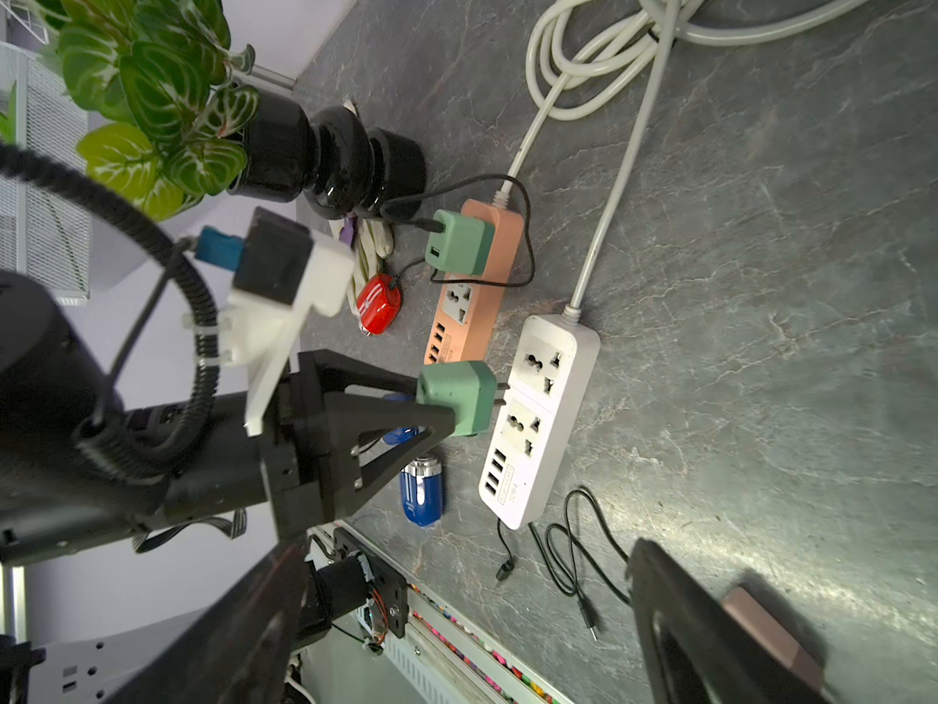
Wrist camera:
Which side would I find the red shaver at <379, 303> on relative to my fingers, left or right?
Left
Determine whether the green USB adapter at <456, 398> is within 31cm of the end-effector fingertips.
Yes
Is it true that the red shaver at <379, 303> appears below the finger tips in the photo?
No
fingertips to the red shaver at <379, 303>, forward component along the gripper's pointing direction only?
371mm
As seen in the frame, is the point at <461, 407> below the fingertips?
No
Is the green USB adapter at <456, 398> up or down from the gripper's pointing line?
Down
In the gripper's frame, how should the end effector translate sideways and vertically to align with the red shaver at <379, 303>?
Left by 101mm, down by 81mm
